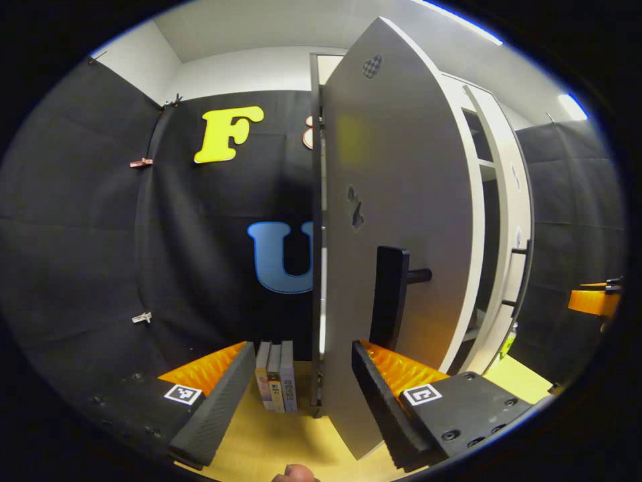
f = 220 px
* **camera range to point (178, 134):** 0.721m
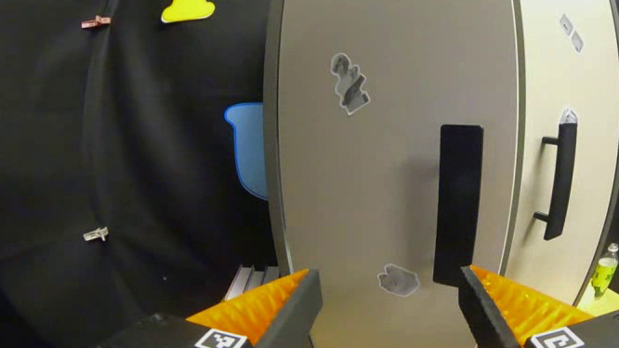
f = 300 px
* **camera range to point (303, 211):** 0.371m
